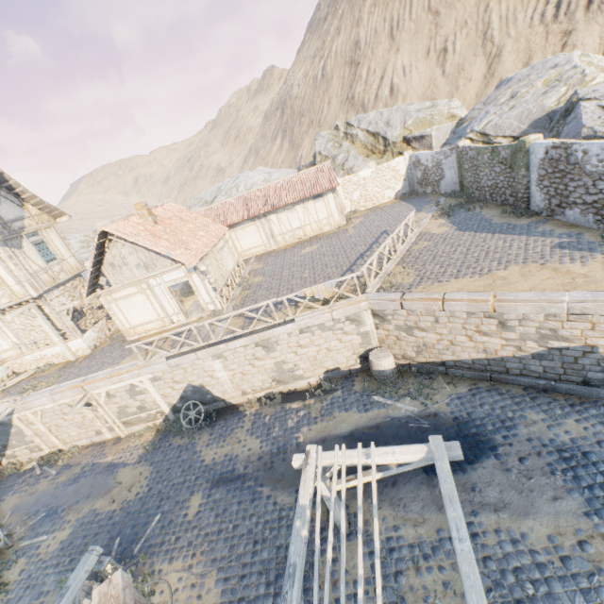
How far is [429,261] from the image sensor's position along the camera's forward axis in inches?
515

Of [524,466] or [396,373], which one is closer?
[524,466]

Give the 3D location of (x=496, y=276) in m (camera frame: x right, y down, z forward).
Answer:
(6.71, -0.86, 10.40)

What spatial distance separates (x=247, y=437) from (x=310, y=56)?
8287cm

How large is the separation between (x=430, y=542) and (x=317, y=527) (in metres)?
3.76

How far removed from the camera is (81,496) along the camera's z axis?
12.4 meters

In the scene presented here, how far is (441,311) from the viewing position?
34.4 ft

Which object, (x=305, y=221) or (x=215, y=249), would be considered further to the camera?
(x=305, y=221)

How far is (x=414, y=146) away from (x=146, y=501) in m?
28.3

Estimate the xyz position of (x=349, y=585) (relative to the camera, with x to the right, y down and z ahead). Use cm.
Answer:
(113, 673, 717)

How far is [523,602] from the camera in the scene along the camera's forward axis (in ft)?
19.9

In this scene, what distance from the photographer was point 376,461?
6.51 meters

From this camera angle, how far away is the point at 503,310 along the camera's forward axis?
9234 millimetres

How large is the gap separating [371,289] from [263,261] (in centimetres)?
1140

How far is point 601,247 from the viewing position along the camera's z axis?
9.86m

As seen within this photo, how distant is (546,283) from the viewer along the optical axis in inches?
362

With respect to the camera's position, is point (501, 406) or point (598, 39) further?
point (598, 39)

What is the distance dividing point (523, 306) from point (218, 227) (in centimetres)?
1722

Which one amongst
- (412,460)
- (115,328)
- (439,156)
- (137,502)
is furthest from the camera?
(439,156)

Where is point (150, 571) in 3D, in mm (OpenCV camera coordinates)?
(-4467, 7946, 8906)

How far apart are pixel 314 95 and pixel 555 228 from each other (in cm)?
6041

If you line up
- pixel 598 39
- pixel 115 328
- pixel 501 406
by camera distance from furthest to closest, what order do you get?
pixel 598 39
pixel 115 328
pixel 501 406

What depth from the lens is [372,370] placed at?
12391 mm
